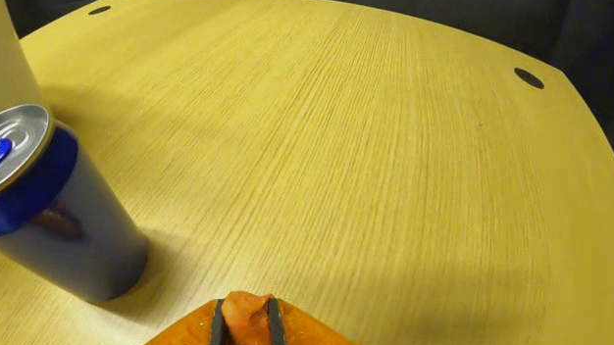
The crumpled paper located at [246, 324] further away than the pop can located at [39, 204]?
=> yes
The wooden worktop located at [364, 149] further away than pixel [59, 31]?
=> no
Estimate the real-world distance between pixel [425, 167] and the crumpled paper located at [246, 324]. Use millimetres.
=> 176 millimetres
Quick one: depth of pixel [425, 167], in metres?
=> 0.230 metres
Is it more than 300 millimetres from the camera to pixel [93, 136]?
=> no
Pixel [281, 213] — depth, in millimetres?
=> 187 millimetres
